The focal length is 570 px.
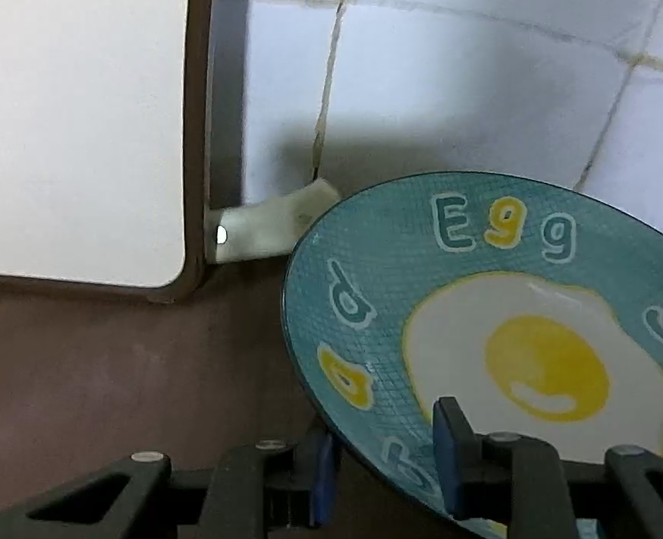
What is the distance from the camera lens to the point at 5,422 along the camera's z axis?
20.2 cm

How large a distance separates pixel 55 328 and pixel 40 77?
0.112m

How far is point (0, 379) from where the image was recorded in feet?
0.711

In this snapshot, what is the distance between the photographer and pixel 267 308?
266 millimetres

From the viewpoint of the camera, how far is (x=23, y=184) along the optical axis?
230 mm

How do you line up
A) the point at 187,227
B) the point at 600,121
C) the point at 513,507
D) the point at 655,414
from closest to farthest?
the point at 513,507, the point at 655,414, the point at 187,227, the point at 600,121

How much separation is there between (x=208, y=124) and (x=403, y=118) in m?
0.107

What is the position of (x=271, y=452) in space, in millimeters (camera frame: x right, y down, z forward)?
(-11, 33, 100)

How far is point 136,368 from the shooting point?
23.2cm

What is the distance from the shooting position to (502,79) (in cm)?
26.8

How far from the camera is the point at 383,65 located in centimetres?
26.5

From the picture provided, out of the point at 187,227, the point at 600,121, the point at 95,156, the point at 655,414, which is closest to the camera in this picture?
the point at 655,414

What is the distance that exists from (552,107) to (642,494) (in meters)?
0.247

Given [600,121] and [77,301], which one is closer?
[77,301]

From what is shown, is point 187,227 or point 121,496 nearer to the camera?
point 121,496

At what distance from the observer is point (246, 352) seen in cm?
24.6

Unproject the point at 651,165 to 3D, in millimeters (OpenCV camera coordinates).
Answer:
(190, -65, 298)

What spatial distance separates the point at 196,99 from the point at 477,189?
12.8 centimetres

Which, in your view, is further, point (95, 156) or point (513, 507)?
point (95, 156)

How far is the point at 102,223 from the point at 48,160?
39 mm

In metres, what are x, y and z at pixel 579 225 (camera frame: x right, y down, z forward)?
(0.114, -0.021, 0.244)

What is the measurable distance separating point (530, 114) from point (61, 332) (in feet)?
0.847

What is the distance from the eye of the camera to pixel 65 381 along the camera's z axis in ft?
0.727
